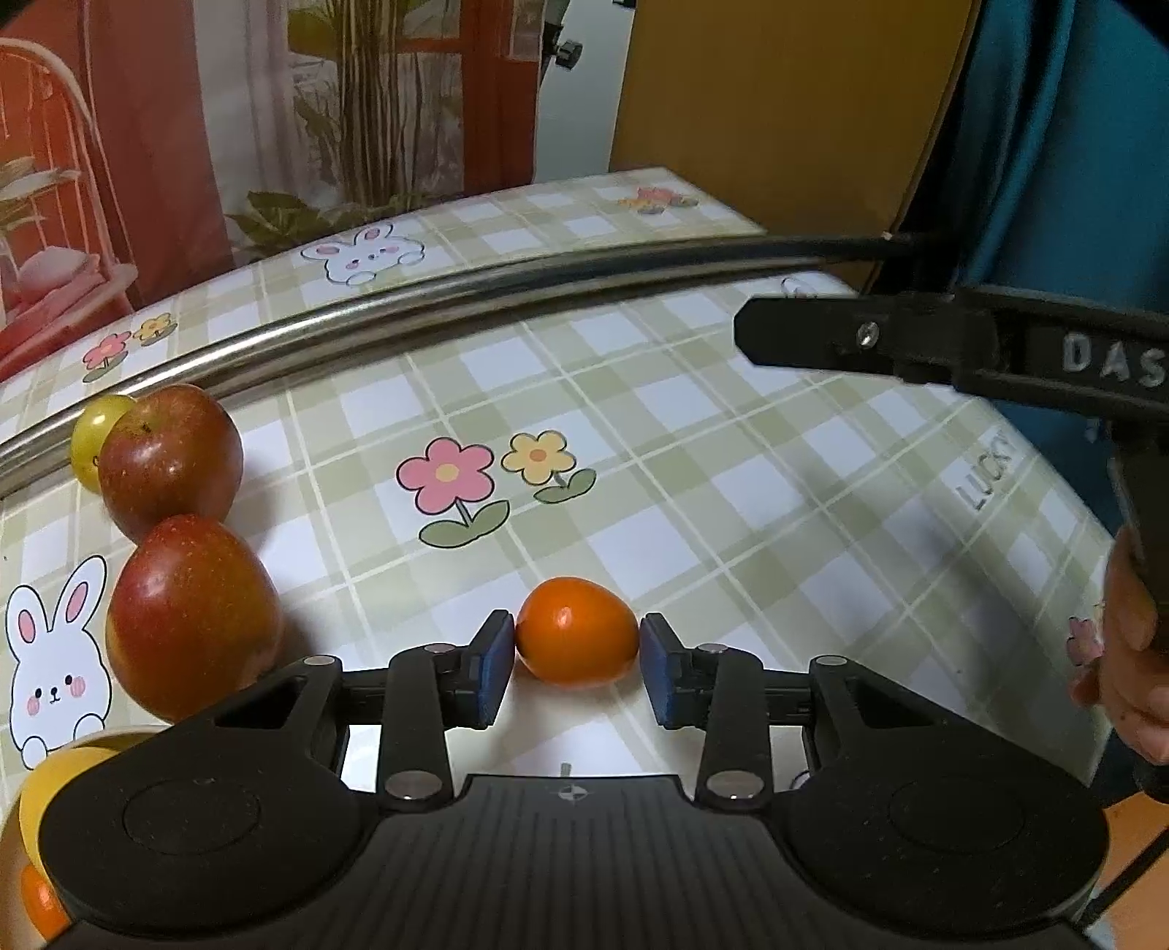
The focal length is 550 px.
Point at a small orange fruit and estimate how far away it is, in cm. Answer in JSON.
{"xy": [577, 641], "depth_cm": 14.9}
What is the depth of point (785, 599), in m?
0.208
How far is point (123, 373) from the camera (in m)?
0.250
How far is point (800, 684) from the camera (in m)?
0.096
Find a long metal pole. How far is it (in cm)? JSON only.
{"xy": [511, 293], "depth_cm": 28.4}
